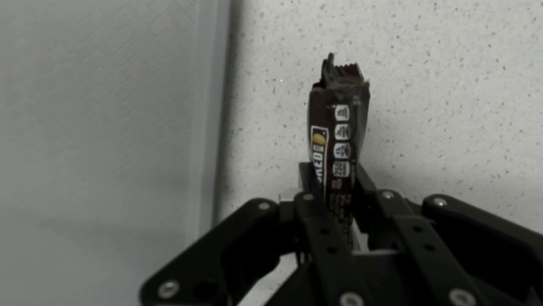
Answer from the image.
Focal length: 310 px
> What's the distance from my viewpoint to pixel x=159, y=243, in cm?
From the lens, pixel x=159, y=243 is about 23.8 centimeters away.
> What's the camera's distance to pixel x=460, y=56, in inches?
The z-distance from the camera to pixel x=460, y=56 is 8.5 inches.
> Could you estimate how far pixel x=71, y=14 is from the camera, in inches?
The camera is separated from pixel x=71, y=14 by 7.4 inches.
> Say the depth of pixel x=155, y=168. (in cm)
Pixel x=155, y=168 is at a depth of 22.0 centimeters.
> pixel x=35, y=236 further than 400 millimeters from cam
No
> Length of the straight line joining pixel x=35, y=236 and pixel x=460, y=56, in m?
Measured in 3D, the distance from pixel x=35, y=236 to pixel x=460, y=56 is 0.332 meters.
